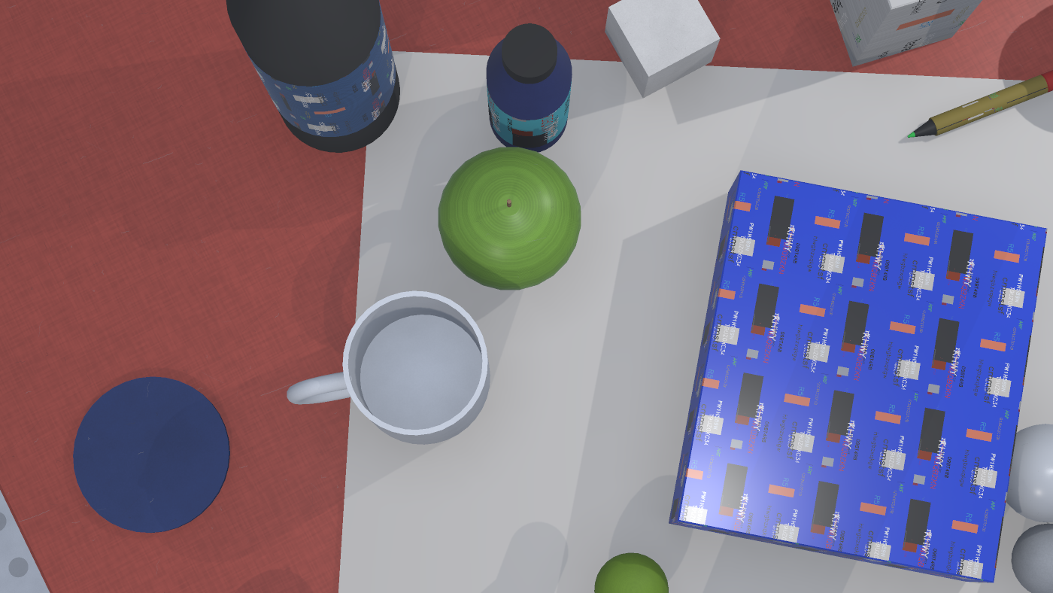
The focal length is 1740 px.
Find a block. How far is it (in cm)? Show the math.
Pixel: (660, 40)
Edges: (620, 57), (703, 9)
Size in pixels = √((703 - 620)² + (57 - 9)²) = 96 px
Real size ≈ 5.8 cm
Depth = focal length · real size / size in pixels = 1740 · 5.8 / 96 = 105.1 cm
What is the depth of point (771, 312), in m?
0.990
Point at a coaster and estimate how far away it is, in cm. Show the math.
Pixel: (151, 454)
Edges: (95, 510), (207, 399)
Size in pixels = √((207 - 95)² + (510 - 399)²) = 158 px
Real size ≈ 9.2 cm
Depth = focal length · real size / size in pixels = 1740 · 9.2 / 158 = 101.3 cm
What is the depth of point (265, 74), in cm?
92.3
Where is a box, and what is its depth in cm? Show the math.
Pixel: (860, 378)
Edges: (830, 554), (894, 200)
Size in pixels = √((894 - 830)² + (554 - 200)²) = 360 px
Real size ≈ 20.5 cm
Depth = focal length · real size / size in pixels = 1740 · 20.5 / 360 = 99.1 cm
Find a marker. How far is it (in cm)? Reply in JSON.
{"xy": [986, 105], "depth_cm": 106.0}
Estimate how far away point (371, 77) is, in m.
0.955
